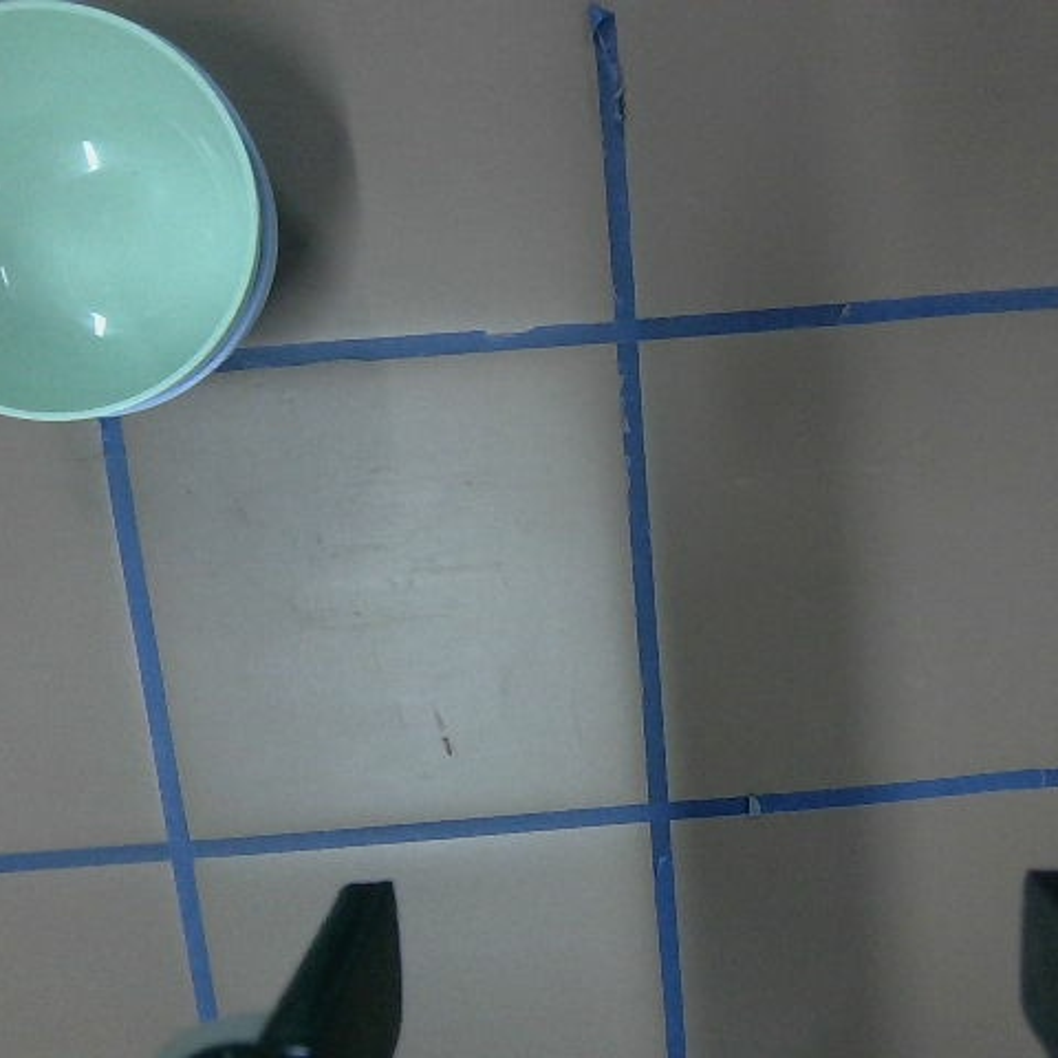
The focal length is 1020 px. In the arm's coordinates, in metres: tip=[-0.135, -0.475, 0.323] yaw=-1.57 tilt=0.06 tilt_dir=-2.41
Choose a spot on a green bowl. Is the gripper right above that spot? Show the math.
Green bowl: pixel (91, 210)
Where the gripper would land: (628, 547)
Offset right in the image ≈ -0.227 m
Offset up in the image ≈ 0.156 m
Image right, in the arm's axes = (cos(yaw), sin(yaw)) = (cos(-1.57), sin(-1.57)) = (0.001, -1.000)
Image up, in the arm's axes = (-sin(yaw), cos(yaw)) = (1.000, 0.001)
Move = offset right * image right + offset up * image up = -0.227 * (0.001, -1.000) + 0.156 * (1.000, 0.001) = (0.156, 0.227) m
New position = tip + move = (-0.135, -0.475) + (0.156, 0.227) = (0.021, -0.248) m
Length of the move = sqrt(0.156^2 + 0.227^2) = 0.275 m
Lined up (within 0.02 m)? 0.275 >= 0.02, so no
